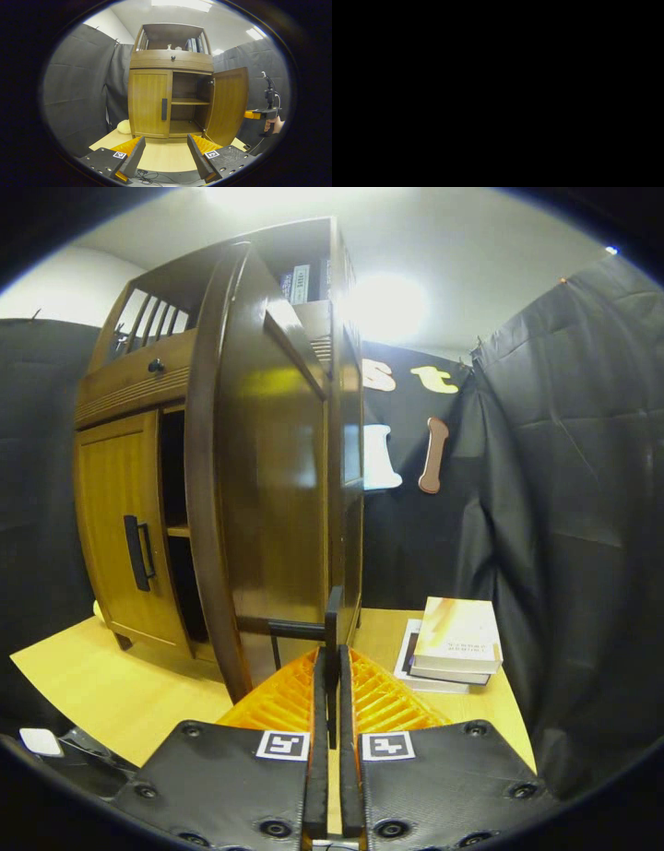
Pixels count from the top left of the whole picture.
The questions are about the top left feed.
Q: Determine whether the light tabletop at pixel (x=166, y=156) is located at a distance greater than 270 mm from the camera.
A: Yes
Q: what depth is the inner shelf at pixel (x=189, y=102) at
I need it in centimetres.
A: 54.8 cm
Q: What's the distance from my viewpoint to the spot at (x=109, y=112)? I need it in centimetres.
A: 96.8 cm
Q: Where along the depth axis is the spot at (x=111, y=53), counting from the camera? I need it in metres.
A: 0.955 m
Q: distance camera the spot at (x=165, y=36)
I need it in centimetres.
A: 70.6 cm
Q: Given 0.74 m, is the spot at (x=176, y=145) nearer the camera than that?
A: Yes
